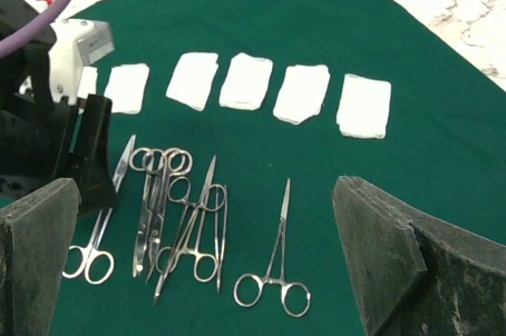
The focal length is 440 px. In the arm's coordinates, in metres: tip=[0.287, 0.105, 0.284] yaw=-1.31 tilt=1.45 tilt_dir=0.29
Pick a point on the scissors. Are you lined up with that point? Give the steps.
Scissors: at (261, 280)
Spot straight below the gripper: (269, 318)
Error right in the image ≈ -0.004 m
Error up in the image ≈ 0.030 m
Image right, in the arm's axes = (cos(yaw), sin(yaw)) = (cos(-1.31), sin(-1.31)) = (0.258, -0.966)
Image up, in the arm's axes = (-sin(yaw), cos(yaw)) = (0.966, 0.258)
Move = error right × image right + error up × image up = -0.004 × (0.258, -0.966) + 0.030 × (0.966, 0.258) = (0.028, 0.012) m
Target = tip + move = (0.287, 0.105) + (0.028, 0.012) = (0.315, 0.117) m
Distance to move = √(0.028² + 0.012²) = 0.030 m
Lined up (within 0.02 m)? 0.030 ≥ 0.02, so no
